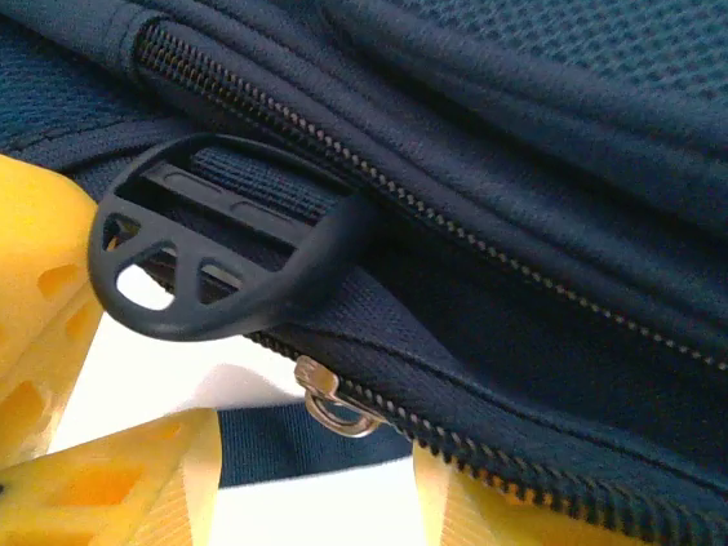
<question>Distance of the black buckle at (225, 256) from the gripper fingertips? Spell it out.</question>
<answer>Four centimetres</answer>
